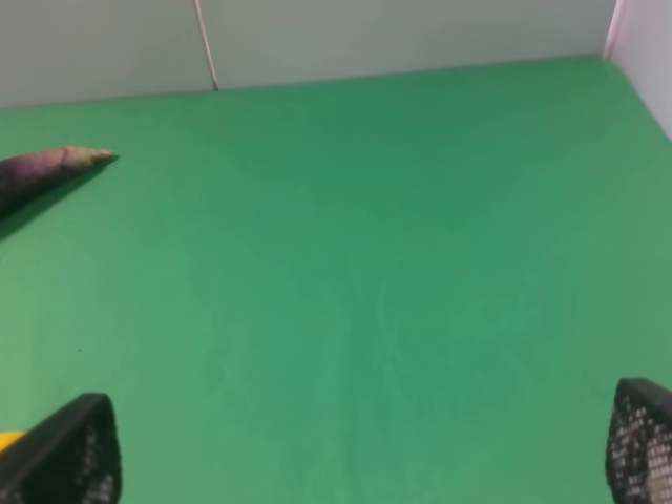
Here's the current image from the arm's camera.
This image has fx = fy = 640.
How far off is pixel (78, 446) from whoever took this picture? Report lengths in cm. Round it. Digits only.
10

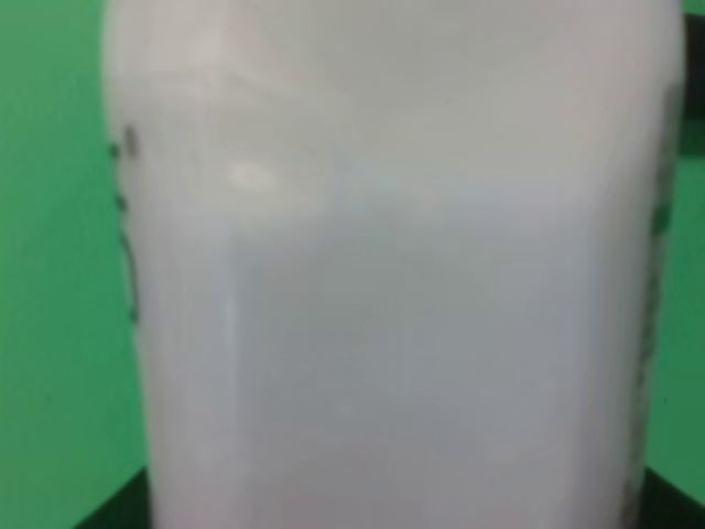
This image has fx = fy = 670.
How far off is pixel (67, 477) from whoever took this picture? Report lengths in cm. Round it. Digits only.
28

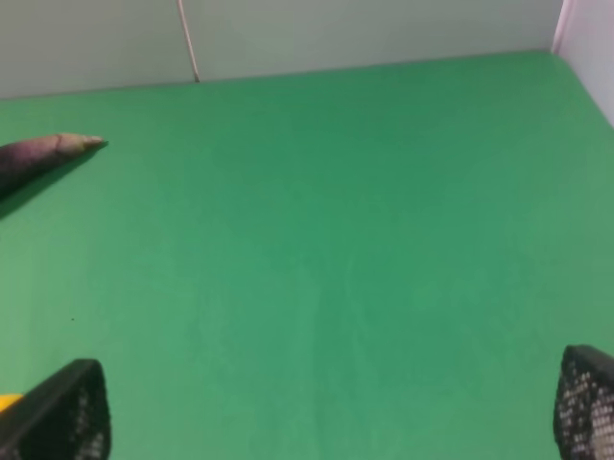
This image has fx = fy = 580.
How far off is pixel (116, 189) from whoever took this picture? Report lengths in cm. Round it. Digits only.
54

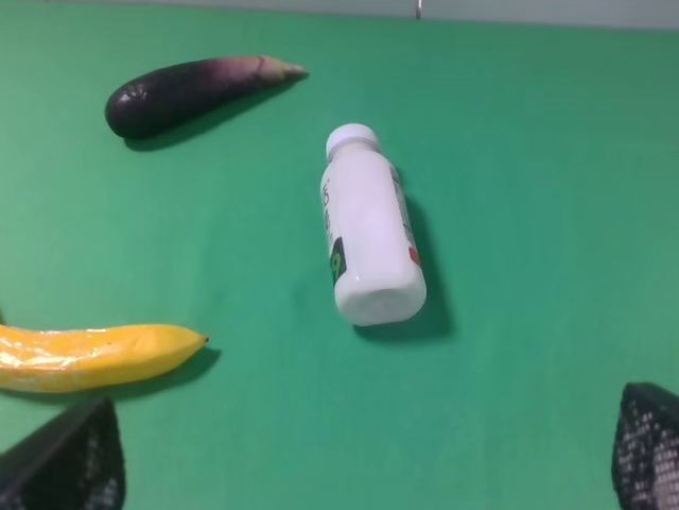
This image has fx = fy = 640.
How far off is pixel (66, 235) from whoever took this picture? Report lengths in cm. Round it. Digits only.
48

